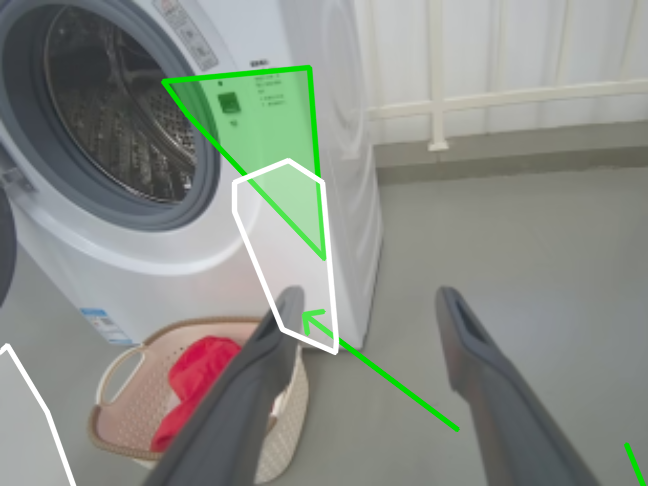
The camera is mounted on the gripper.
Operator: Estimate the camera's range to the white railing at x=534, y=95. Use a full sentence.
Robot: The white railing at x=534, y=95 has a depth from the camera of 0.968 m.
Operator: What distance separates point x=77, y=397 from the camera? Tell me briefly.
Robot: Point x=77, y=397 appears at a camera distance of 0.677 m.
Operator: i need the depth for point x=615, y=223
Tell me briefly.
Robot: Point x=615, y=223 has a depth from the camera of 0.721 m.
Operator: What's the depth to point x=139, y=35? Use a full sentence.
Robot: Seen from the camera, point x=139, y=35 lies at a depth of 0.368 m.
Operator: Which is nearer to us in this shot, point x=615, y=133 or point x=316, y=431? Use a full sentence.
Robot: When point x=615, y=133 and point x=316, y=431 are compared by distance to the camera, the closer is point x=316, y=431.
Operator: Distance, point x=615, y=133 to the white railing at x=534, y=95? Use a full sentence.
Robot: The vector from point x=615, y=133 to the white railing at x=534, y=95 has a length of 0.320 m.
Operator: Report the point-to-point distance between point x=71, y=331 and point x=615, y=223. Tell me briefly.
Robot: The 3D distance between point x=71, y=331 and point x=615, y=223 comes to 1.380 m.
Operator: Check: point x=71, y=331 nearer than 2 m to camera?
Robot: Yes
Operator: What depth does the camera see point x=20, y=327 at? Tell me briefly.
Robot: Point x=20, y=327 is at a depth of 0.937 m.
